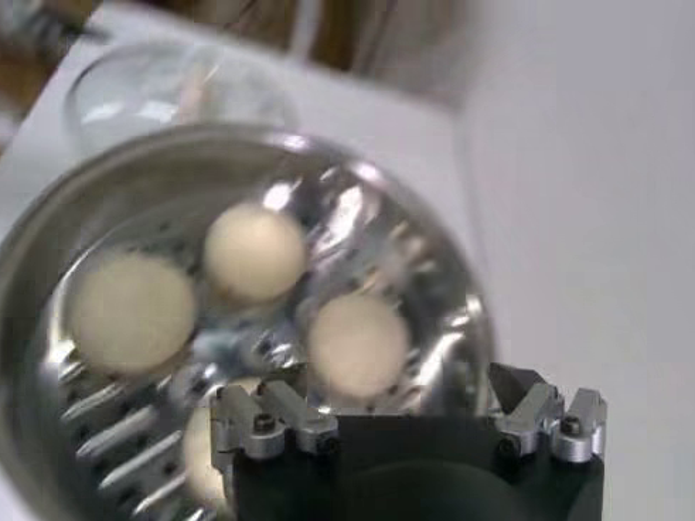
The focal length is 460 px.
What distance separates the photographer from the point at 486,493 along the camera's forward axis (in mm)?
124

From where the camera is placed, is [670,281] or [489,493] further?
[670,281]

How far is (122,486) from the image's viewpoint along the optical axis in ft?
0.894

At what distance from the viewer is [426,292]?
0.372 meters

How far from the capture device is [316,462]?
14.2 centimetres

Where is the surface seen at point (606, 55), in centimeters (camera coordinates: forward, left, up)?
(49.7, -29.1, 22.9)

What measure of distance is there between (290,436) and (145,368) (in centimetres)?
18.3

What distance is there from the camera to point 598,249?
1.496 feet

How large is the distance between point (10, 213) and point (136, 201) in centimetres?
23.5

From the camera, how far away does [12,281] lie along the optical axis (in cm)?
25.3

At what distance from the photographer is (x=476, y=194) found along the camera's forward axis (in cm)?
72.0

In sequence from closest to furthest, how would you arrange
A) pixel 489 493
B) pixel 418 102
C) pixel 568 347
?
pixel 489 493
pixel 568 347
pixel 418 102

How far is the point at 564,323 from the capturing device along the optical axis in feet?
1.583

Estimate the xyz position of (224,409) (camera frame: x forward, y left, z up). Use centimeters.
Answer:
(16.9, 4.4, -5.4)

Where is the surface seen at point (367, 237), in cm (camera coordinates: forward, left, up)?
(41.3, -1.9, 2.1)

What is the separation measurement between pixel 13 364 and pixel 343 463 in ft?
0.687

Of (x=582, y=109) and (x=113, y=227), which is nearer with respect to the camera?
(x=113, y=227)

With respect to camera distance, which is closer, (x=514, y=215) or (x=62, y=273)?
(x=62, y=273)

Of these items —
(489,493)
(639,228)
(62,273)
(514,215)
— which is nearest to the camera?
(489,493)

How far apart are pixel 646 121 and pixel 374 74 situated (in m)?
1.067

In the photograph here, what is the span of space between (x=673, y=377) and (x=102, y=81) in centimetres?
70.9

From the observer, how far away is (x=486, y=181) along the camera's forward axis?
2.344 feet

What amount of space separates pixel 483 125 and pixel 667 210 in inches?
16.66
